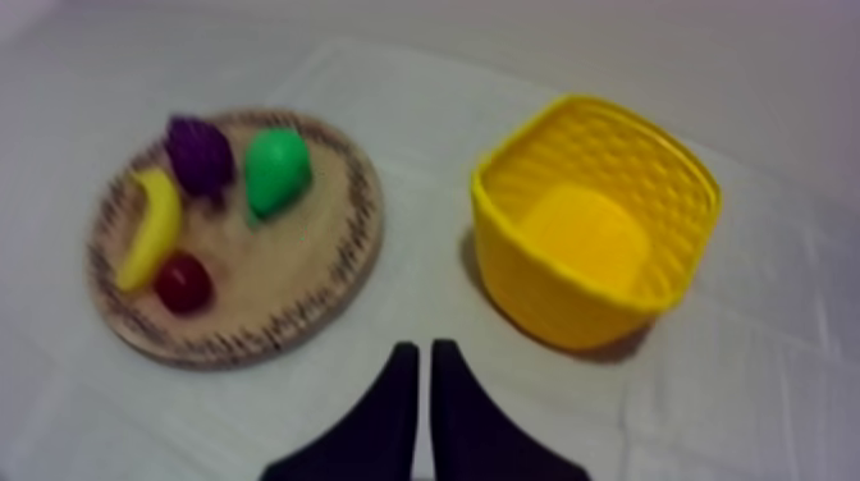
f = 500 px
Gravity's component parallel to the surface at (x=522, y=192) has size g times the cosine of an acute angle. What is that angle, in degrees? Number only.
20

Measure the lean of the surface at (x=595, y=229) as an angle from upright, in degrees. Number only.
89

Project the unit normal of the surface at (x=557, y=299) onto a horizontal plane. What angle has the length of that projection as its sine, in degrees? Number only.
84

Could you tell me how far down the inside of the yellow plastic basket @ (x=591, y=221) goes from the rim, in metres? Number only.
0.11

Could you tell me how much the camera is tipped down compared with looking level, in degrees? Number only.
53

